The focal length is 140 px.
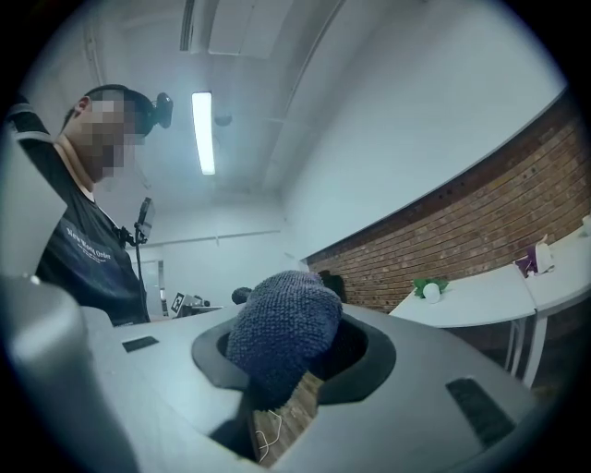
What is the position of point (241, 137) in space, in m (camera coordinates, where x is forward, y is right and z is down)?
(1.839, -0.805, -1.504)

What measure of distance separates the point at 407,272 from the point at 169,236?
3673mm

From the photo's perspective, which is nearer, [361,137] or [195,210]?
[361,137]

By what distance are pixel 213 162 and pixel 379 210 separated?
2240 millimetres

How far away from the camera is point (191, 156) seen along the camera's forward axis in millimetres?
2080

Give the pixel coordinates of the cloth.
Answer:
(282, 334)

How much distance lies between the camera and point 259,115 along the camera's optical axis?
1.576 m

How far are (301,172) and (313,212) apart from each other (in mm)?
773

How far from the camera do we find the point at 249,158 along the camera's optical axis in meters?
2.281

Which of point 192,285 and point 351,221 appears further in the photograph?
point 192,285

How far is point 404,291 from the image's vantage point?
110.9 cm

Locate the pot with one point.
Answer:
[429, 290]

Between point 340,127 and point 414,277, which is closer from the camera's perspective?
point 414,277

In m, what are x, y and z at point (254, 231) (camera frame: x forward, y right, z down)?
(2.813, -0.805, -0.056)

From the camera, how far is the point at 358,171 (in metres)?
1.317

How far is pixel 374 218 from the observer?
1240 millimetres

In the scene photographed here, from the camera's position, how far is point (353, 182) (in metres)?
1.406

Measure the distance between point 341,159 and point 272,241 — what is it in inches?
78.79

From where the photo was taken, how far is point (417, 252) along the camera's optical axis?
0.990 metres
